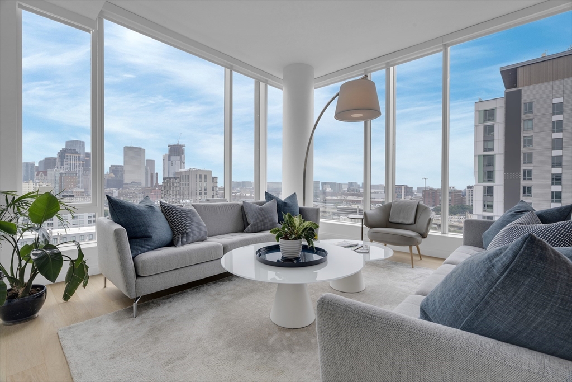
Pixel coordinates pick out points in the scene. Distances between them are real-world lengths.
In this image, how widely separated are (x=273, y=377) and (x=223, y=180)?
3.54 meters

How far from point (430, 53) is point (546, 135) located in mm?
1903

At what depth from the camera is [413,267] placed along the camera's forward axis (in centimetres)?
338

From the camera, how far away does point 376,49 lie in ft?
14.2

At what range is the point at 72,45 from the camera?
3.10 meters

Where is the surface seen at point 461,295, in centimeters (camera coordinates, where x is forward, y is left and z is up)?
(74, -47, -28)

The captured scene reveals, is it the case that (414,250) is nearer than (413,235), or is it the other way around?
(413,235)

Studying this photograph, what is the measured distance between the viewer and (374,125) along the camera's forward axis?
4809mm

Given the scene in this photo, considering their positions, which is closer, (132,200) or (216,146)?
(132,200)

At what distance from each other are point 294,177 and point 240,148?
3.55 feet

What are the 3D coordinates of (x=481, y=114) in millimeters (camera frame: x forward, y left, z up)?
(3836, -2706, 1050)

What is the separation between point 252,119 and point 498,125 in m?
3.73

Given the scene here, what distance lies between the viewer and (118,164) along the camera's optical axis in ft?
11.3

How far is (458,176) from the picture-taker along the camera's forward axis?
13.1ft

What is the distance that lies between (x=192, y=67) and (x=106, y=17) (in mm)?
1192

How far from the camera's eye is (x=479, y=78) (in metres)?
3.86

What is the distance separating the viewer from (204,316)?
6.81ft

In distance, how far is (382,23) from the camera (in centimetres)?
365

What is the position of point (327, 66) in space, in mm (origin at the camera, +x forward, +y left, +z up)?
(4918, -737, 2198)

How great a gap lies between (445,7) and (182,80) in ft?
11.7

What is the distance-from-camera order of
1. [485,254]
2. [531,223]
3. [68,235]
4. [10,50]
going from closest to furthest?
[485,254] → [531,223] → [10,50] → [68,235]

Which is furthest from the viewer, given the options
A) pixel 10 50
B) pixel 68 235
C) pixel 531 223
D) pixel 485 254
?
pixel 68 235

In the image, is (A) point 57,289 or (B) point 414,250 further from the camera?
(B) point 414,250
